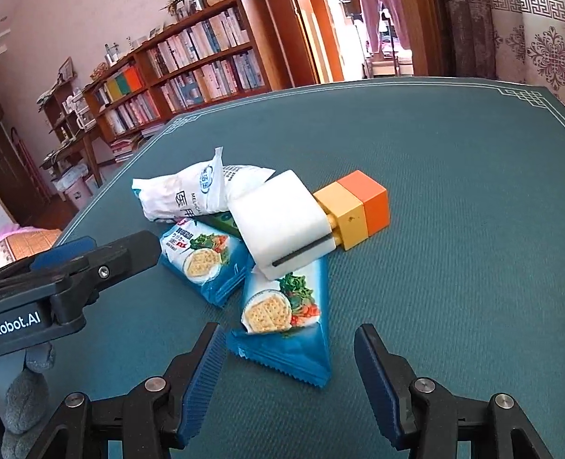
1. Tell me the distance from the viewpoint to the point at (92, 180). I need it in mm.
2608
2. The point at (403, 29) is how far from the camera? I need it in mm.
1930
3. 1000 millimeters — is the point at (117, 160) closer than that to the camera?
no
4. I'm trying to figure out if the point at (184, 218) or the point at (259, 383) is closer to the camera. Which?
point at (259, 383)
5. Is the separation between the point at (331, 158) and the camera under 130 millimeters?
no
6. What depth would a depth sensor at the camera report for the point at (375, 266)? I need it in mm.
170
